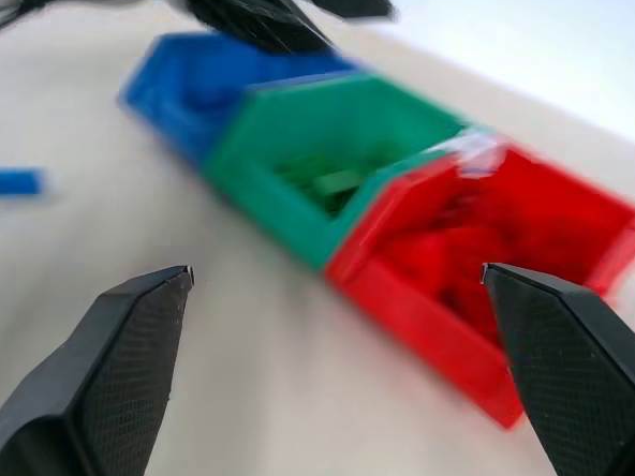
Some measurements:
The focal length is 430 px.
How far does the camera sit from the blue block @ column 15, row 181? Approximately 27.1 cm
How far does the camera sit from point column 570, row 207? Approximately 29.0 cm
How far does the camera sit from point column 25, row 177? Approximately 27.2 cm
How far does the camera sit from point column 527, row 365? Approximately 8.3 cm
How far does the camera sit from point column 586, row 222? Approximately 28.1 cm
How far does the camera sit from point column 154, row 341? Approximately 7.9 cm
